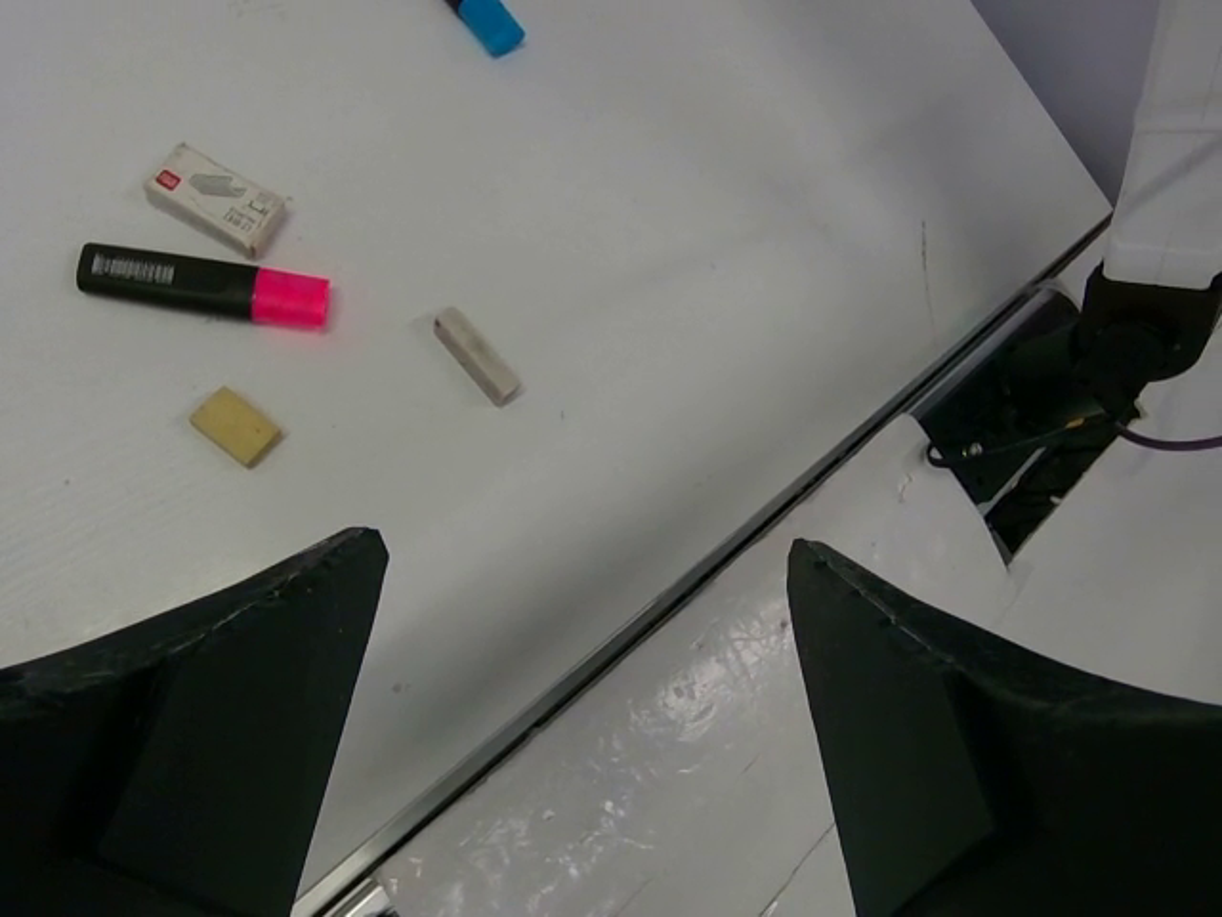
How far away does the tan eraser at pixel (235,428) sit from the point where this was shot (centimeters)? It's 33.6 cm away.
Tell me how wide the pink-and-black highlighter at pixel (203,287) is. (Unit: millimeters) That'd be about 24 mm.
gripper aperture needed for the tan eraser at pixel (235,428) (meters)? Around 0.023 m across.
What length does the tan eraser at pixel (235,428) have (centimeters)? Somewhere around 3.6 cm.
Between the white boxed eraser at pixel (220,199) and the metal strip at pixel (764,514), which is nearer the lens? The white boxed eraser, I think.
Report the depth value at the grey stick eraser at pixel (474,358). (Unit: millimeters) Depth: 381 mm.
